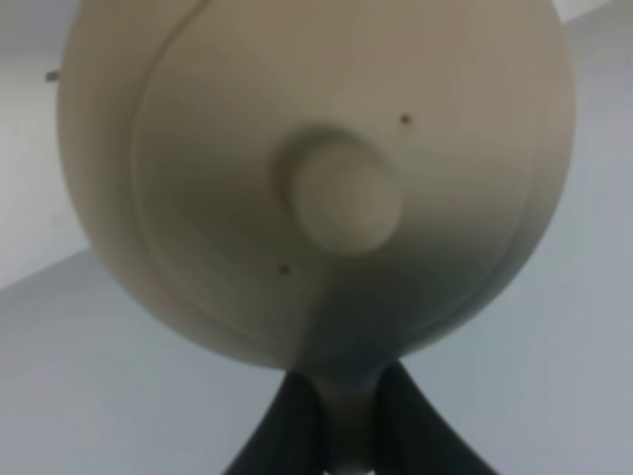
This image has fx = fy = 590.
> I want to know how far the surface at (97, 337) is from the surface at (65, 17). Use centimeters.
Roughly 27.0 cm
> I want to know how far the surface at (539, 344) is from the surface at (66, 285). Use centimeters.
Roughly 31.5 cm
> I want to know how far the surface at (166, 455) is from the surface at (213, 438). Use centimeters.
Roughly 3.3 cm
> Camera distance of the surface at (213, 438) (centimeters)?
Roughly 40.5 cm
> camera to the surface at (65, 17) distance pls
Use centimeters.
Roughly 18.8 cm
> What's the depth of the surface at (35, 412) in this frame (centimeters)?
Roughly 40.9 cm
